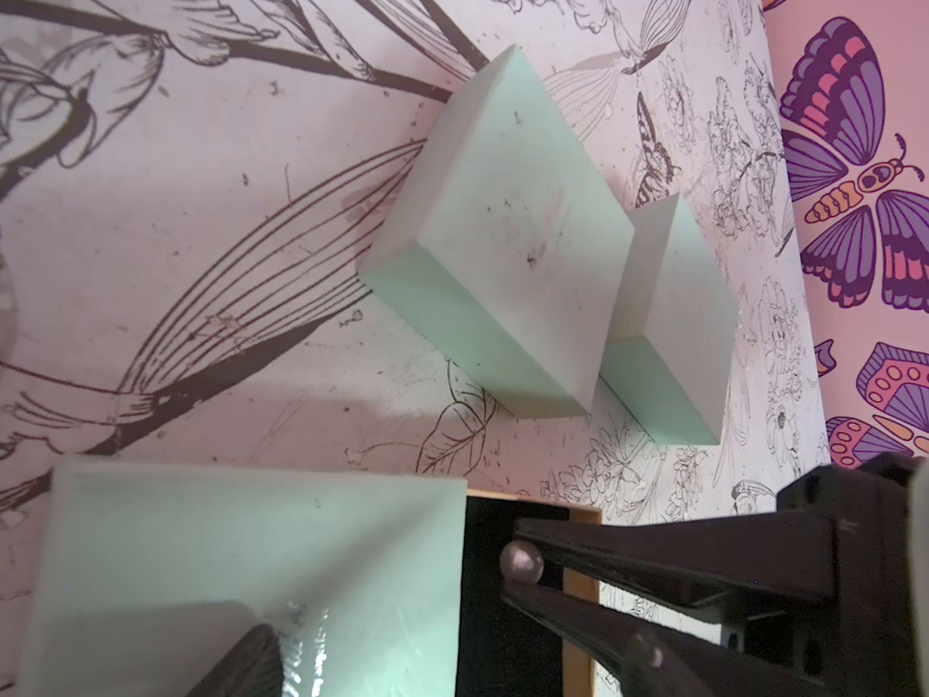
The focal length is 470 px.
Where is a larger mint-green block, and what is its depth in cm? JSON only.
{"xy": [498, 252], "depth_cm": 15.0}
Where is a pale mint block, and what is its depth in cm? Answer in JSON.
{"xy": [676, 314], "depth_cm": 23.1}
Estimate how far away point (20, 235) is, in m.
0.10
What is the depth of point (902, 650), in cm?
10.6
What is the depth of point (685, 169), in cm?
34.4
